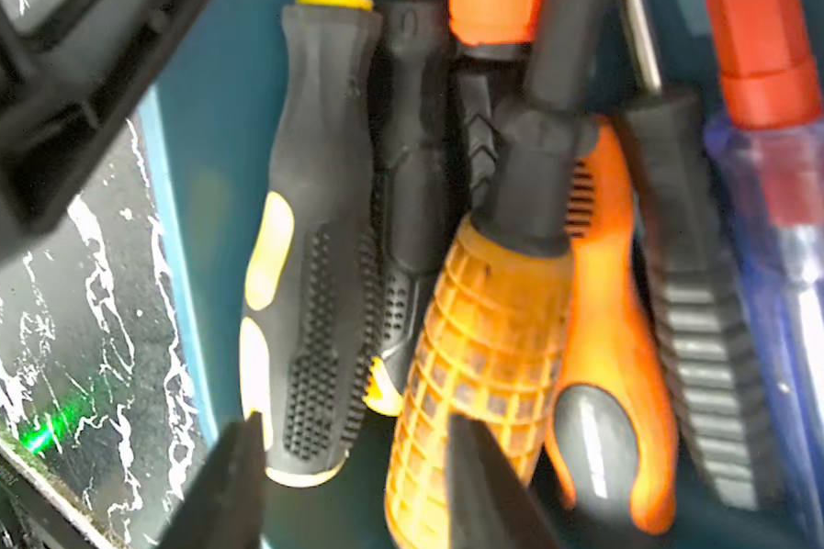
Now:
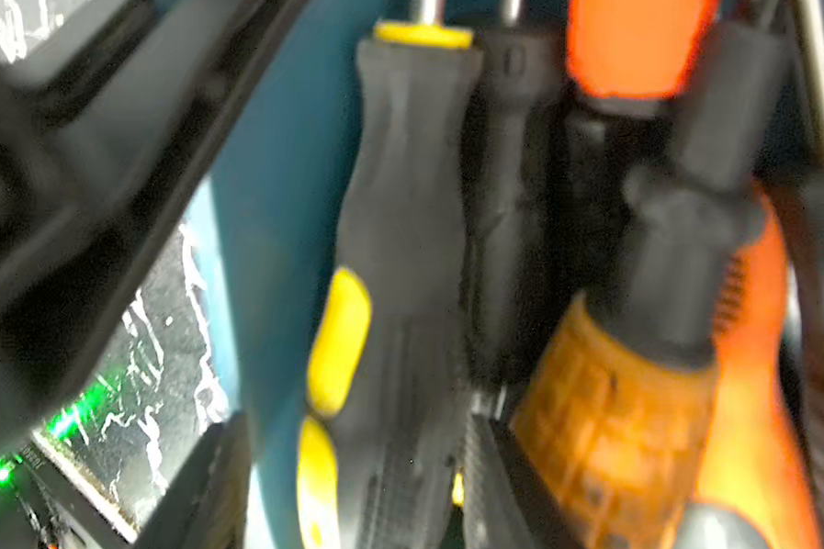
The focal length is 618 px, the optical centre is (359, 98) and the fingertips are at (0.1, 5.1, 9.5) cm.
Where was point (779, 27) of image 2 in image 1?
out of view
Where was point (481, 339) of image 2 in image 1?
[394, 259]
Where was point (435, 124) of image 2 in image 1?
[342, 69]
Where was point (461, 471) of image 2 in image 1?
[373, 363]
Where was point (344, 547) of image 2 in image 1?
[277, 424]
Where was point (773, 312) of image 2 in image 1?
[621, 222]
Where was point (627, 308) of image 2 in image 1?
[497, 212]
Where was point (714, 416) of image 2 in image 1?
[575, 302]
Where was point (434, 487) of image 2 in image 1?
[349, 374]
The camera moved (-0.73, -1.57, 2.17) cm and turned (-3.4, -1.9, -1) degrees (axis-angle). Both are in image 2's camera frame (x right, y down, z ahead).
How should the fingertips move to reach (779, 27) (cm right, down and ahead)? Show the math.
Same point in image 1: out of view, so can't triangulate
Depth by eye ≈ 7.8 cm
Right of the camera = (x − centre x) × depth / focal length = (779 − 359) × 7.8 / 618 = 5.3 cm
Down from the camera = (y − centre y) × depth / focal length = (27 − 98) × 7.8 / 618 = -0.9 cm
Offset = (right, down, depth) − fingertips = (5.3, -0.9, 7.8) − (0.1, 5.1, 9.5) = (5.2, -6.0, -1.7) cm
Would closing now pinch that exact spot? no
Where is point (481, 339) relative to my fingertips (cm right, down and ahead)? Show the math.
Same point in image 1: (394, 259)
Lens distortion: small
Without the rotation = (394, 259) rotated by (3.4, 1.9, 1) degrees = (412, 221)
Disparity in y = 221 − 339 = -118 px
Pixels from centre = 221 − 98 = 123 px
Depth = (focal length × move down − pixels from centre × move ahead) / disparity = (618 × (-1.57) − 123 × 2.17) / (-118) = (-970.26 − 266.91) / (-118) = -1237.17 / (-118) = 10.5 cm
Right of the camera ≈ 2.1 cm
Down from the camera ≈ 3.8 cm
Offset = (right, down, depth) − fingertips = (2.1, 3.8, 10.5) − (0.1, 5.1, 9.5) = (2.0, -1.3, 1.0) cm
Would closing now pinch that exact spot? maybe
